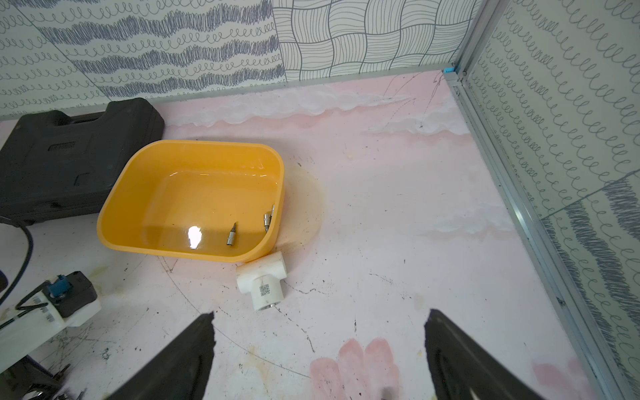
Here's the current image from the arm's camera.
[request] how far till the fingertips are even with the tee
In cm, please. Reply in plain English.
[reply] Along the gripper's pointing direction, the tee lies ahead of the fingertips by 14.1 cm.
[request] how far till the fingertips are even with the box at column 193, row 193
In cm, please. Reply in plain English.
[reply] The approach depth from the fingertips to the box is about 27.5 cm.
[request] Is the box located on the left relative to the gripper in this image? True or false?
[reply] true
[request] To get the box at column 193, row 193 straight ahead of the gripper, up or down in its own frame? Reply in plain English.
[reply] In the end effector's frame, pointing straight at the box at column 193, row 193 requires the gripper to move down.
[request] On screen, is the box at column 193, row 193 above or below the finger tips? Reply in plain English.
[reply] In the photo, the box at column 193, row 193 is above the finger tips.
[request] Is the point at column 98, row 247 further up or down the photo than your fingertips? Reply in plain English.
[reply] In the photo, the point at column 98, row 247 appears further up.
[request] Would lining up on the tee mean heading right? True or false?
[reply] false
